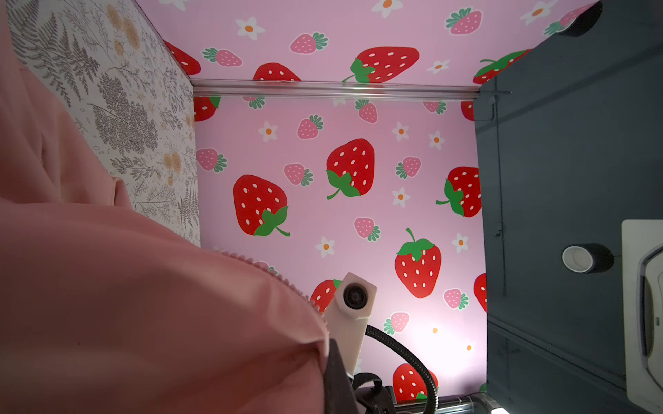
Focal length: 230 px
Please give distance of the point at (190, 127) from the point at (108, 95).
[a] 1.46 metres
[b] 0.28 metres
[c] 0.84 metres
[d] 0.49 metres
b
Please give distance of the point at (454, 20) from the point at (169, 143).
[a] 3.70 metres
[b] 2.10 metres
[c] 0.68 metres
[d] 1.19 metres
c
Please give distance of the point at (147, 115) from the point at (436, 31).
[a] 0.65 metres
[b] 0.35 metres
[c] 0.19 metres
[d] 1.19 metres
a
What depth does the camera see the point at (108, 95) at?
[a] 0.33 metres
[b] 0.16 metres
a
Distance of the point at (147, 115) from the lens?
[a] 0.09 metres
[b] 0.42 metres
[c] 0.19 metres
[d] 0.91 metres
b
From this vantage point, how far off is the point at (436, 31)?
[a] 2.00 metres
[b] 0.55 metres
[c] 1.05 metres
b
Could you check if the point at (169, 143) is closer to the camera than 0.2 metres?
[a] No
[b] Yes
a
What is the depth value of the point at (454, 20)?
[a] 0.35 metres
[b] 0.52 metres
b
